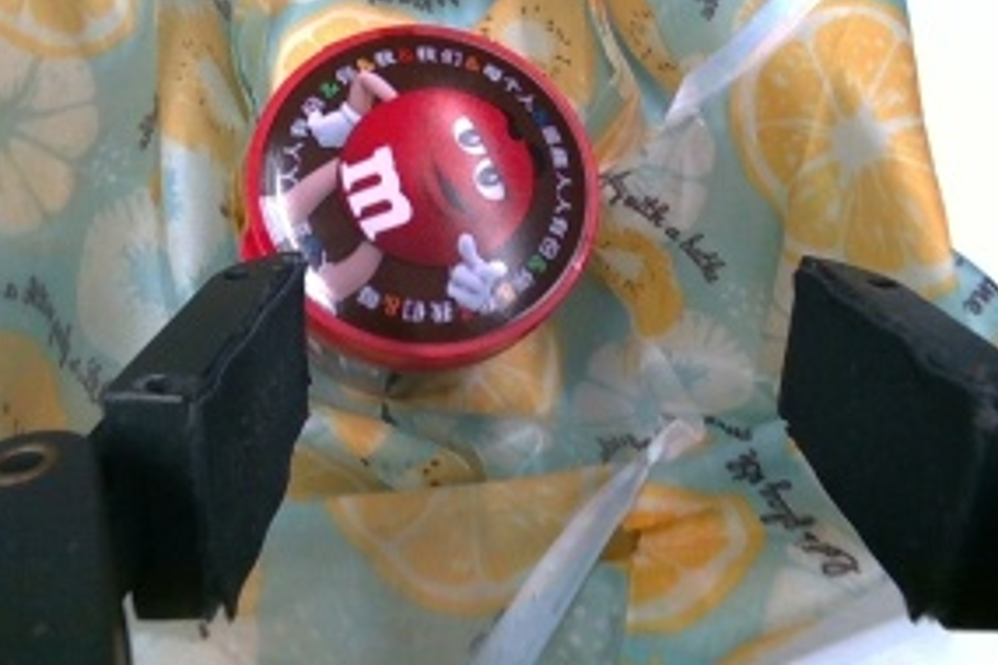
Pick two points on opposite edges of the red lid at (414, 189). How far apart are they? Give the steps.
Real size: about 6.3 cm
Edge pixels: (295, 71), (541, 316)
Apparent size = sqrt((541 - 295)^2 + (316 - 71)^2) = 347 px
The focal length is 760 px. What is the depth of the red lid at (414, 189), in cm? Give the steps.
Distance from the camera = focal length * real size / apparent size = 760 * 6.3 / 347 = 13.8 cm
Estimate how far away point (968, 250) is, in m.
0.243
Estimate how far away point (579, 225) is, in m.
0.140
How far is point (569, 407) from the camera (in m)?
0.187
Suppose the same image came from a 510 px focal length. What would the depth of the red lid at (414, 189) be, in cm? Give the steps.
Distance from the camera = focal length * real size / apparent size = 510 * 6.3 / 347 = 9.3 cm
